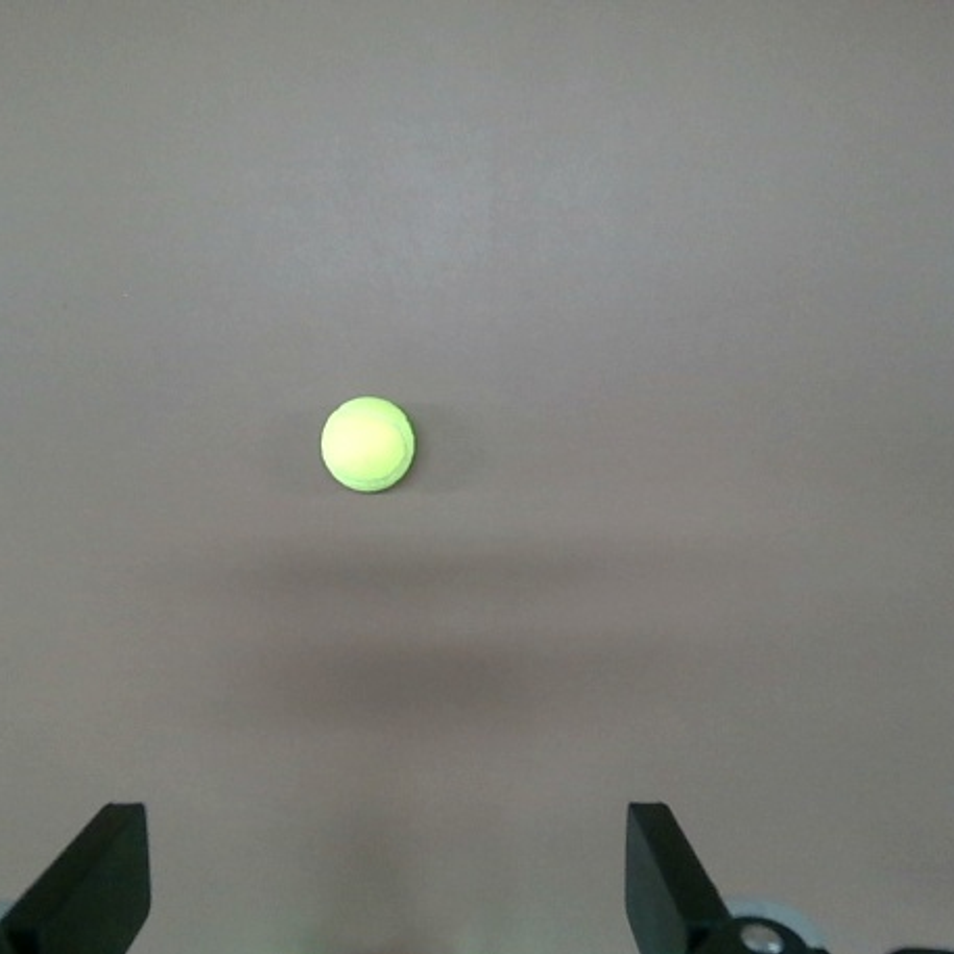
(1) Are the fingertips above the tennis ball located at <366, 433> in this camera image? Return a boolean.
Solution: False.
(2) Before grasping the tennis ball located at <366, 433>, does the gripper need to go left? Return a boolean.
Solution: True
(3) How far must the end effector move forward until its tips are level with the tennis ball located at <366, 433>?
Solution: 39.8 centimetres.
